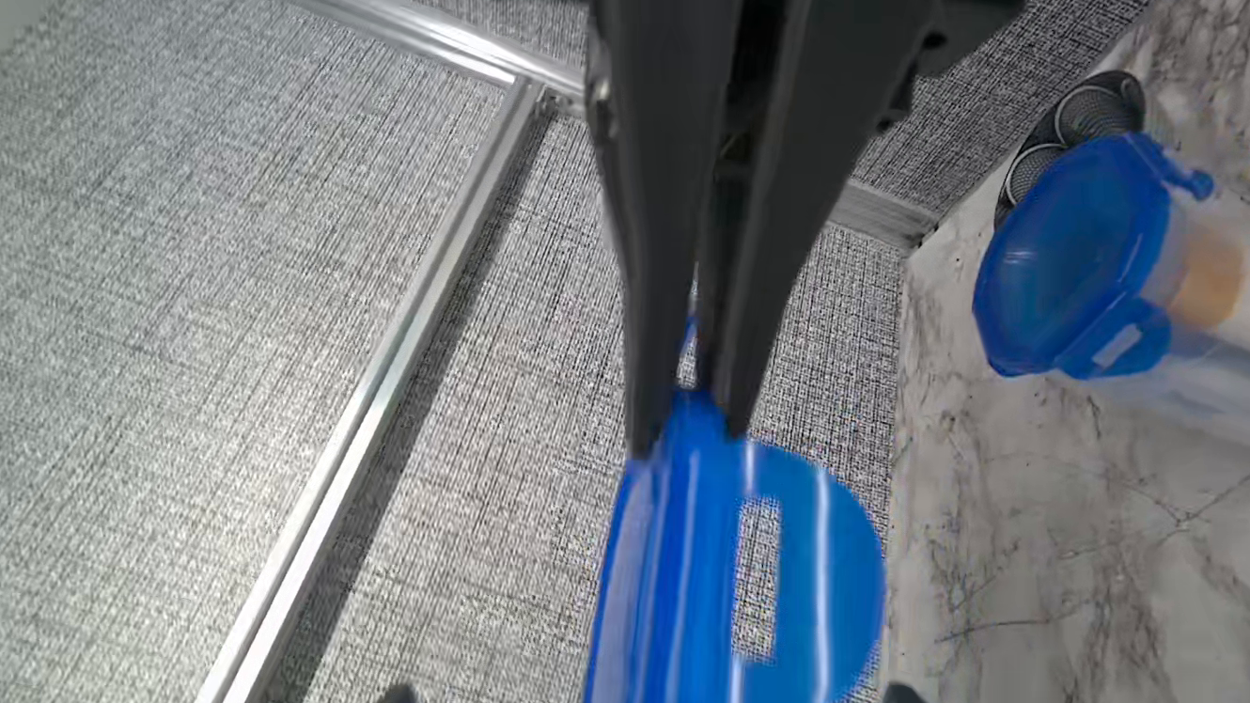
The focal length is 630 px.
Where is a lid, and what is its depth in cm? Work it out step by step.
Location: (1065, 317)
Edges: (1057, 368), (1121, 136)
Span in pixels = sqrt((1121 - 1057)**2 + (368 - 136)**2) = 241 px
Physical span ~ 7.9 cm
Depth = focal length * physical span / span in pixels = 630 * 7.9 / 241 = 20.7 cm
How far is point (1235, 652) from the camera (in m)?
0.26
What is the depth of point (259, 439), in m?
0.53
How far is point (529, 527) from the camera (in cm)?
54.5
